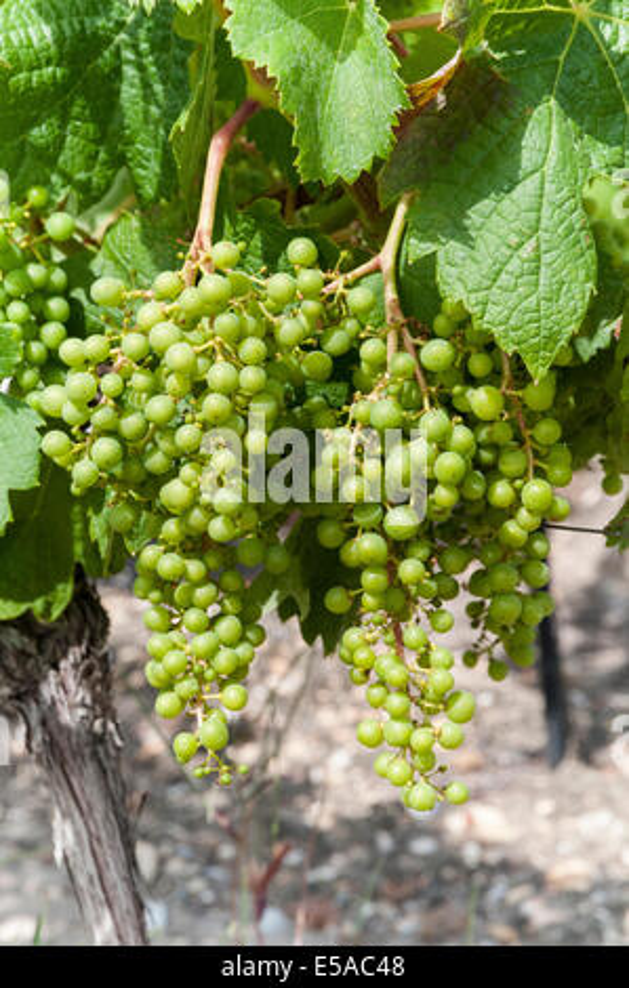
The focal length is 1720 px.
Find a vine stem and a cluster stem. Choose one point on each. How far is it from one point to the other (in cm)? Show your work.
Vine stem: at (390, 291), depth ≈ 59.9 cm
Cluster stem: at (213, 186), depth ≈ 61.2 cm
Gap in the image plane ≈ 7.3 cm
Depth gap = 61.2 - 59.9 = 1.3 cm
Total distance = √(gap in the image plane² + depth gap²) = √(7.3² + 1.3²) = 7.4 cm
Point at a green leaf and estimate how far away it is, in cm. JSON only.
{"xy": [501, 213], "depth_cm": 58.5}
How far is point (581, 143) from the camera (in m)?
0.59
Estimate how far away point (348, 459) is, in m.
0.59
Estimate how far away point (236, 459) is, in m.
0.58
